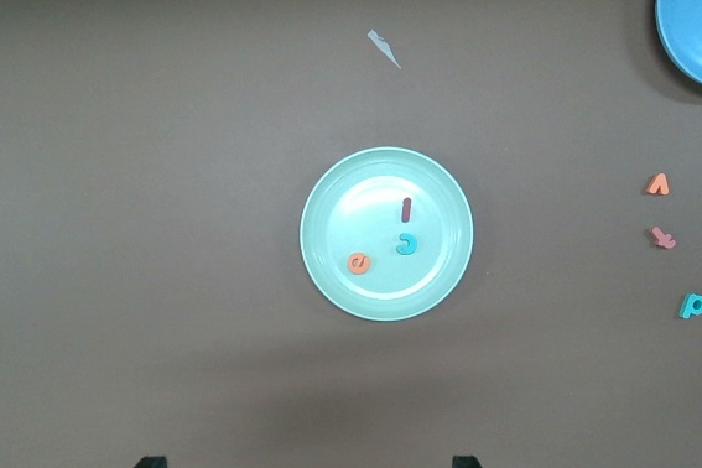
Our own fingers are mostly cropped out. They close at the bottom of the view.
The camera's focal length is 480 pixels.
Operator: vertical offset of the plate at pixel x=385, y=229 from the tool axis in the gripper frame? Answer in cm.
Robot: 9.2 up
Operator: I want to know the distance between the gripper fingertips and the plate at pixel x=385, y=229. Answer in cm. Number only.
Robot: 42.5
